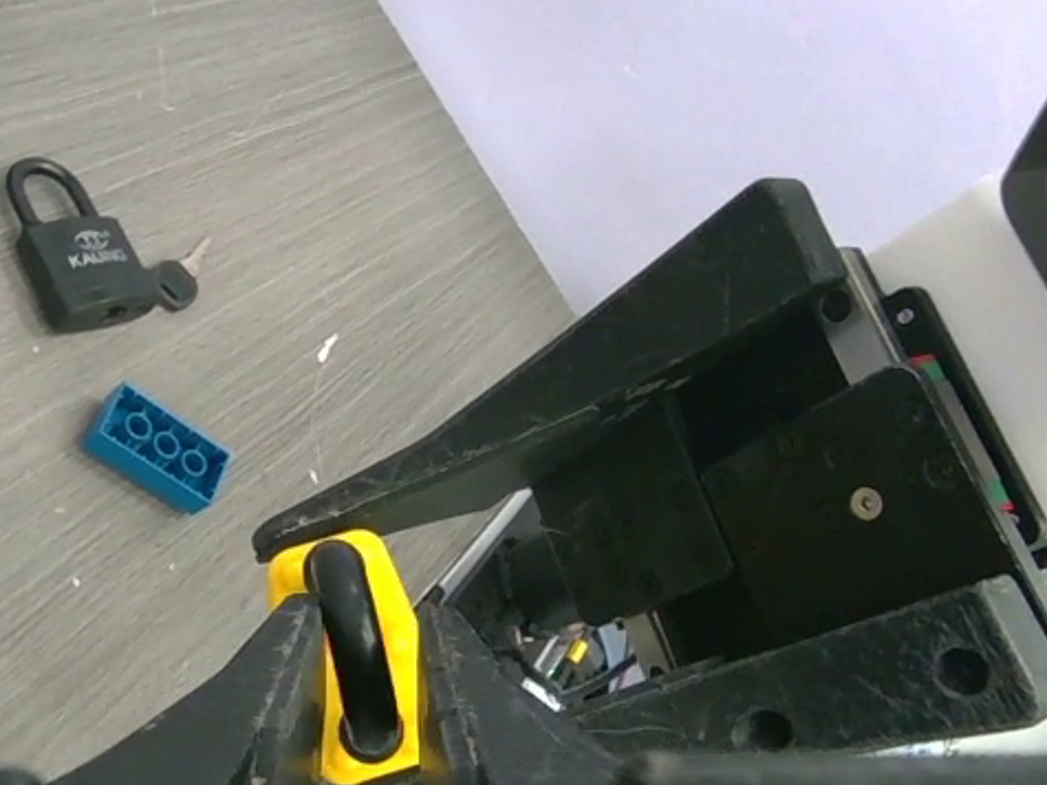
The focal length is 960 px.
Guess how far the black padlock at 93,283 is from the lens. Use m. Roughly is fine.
Roughly 0.45 m from the viewpoint.
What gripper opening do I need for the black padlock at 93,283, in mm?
I'd estimate 52 mm.
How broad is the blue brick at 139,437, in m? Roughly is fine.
Probably around 0.04 m.
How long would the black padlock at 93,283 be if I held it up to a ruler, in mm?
Roughly 92 mm.
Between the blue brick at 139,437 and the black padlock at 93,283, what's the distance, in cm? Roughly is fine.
Straight line: 8 cm.
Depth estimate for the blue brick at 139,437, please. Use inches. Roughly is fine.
Looks like 17 in.
